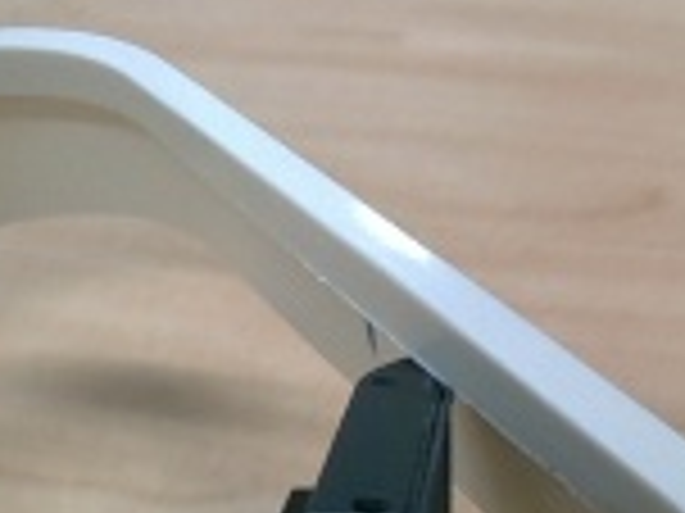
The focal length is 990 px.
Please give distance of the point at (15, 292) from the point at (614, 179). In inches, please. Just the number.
5

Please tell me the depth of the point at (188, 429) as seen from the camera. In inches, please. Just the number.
7

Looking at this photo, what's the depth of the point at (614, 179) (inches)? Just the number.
9

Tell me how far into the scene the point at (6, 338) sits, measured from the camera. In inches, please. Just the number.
8

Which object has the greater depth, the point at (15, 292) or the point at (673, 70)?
point at (673, 70)

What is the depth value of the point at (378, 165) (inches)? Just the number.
9

